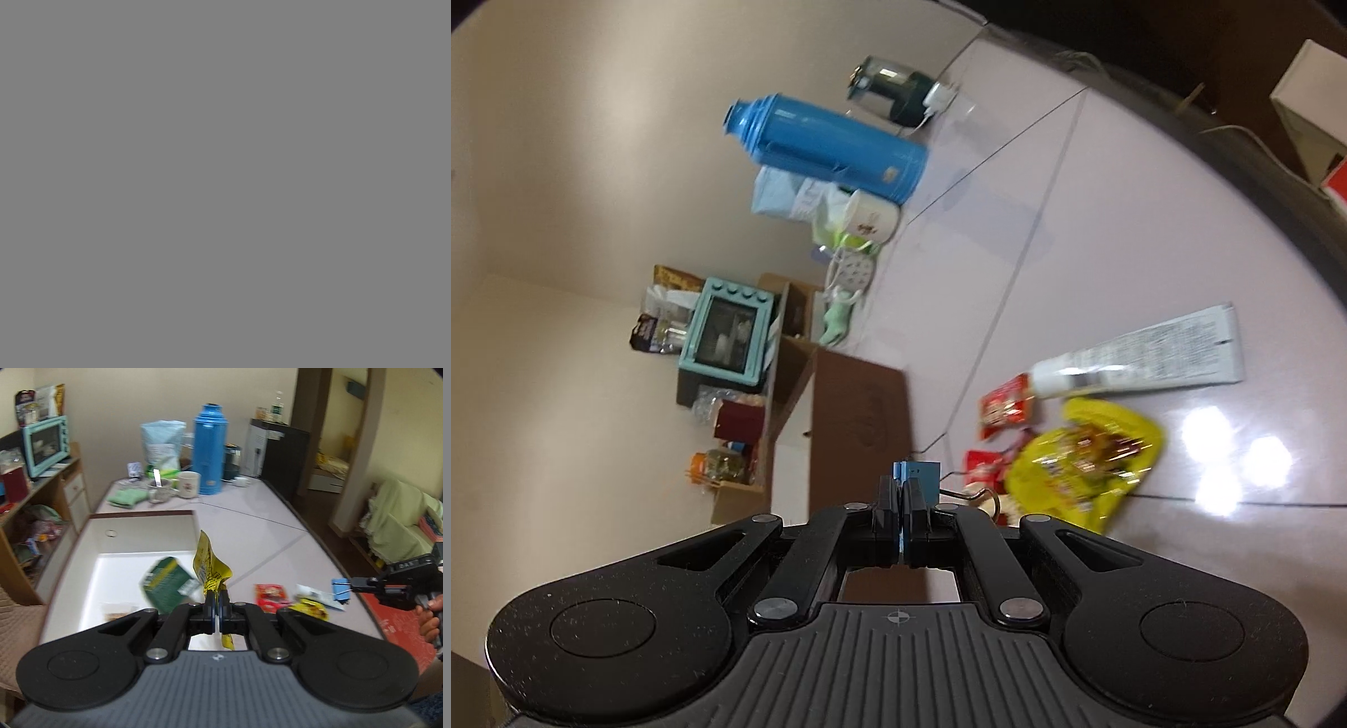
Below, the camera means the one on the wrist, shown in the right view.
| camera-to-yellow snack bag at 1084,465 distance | 23.6 cm |
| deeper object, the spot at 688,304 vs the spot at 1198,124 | The spot at 688,304 |
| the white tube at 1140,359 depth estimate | 22.0 cm |
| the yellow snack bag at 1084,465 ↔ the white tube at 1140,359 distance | 7.3 cm |
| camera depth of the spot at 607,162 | 108.3 cm |
